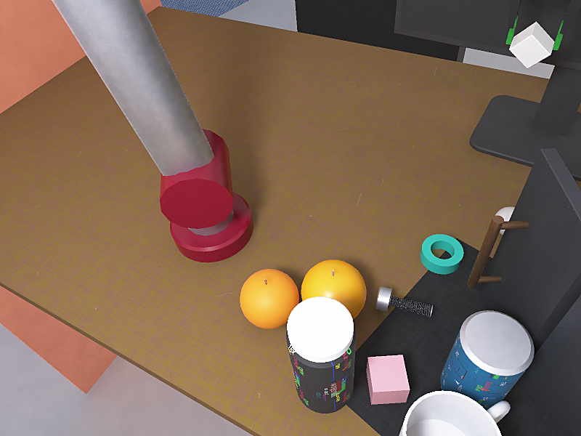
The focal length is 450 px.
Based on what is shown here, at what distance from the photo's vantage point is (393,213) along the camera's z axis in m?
0.69

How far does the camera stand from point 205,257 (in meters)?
0.65

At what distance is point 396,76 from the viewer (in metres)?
0.94

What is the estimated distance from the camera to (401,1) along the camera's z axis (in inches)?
29.31

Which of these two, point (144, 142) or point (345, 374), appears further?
point (144, 142)

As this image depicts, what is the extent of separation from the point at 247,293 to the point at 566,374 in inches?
13.61

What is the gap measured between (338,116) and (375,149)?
118mm

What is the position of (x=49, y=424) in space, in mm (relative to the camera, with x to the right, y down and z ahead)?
(-786, 672, 1469)

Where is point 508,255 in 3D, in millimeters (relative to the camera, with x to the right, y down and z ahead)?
(240, 41, 495)

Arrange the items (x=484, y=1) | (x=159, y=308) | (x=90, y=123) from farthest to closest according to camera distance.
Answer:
(x=90, y=123), (x=484, y=1), (x=159, y=308)

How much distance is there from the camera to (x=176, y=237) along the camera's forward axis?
2.146 ft

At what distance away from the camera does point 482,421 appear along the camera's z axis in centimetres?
43.1

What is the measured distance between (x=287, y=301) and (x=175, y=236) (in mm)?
212

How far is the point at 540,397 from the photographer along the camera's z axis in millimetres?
489

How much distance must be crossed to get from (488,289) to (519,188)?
22.9cm

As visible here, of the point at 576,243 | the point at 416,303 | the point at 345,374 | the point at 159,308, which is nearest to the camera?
the point at 576,243

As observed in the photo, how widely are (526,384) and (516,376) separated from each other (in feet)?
0.36

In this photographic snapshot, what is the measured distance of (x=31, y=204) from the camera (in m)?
0.78

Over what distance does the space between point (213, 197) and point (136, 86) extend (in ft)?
0.55

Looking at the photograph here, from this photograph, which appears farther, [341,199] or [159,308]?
[341,199]

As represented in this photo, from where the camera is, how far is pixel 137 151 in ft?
2.78

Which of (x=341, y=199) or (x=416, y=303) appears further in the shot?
(x=341, y=199)

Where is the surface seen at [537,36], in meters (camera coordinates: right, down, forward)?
(0.286, -0.209, 0.519)
